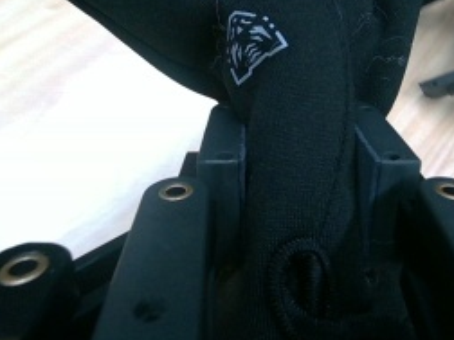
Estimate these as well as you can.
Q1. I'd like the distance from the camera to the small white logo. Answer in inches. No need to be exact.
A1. 4

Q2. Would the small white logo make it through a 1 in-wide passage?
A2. Yes.

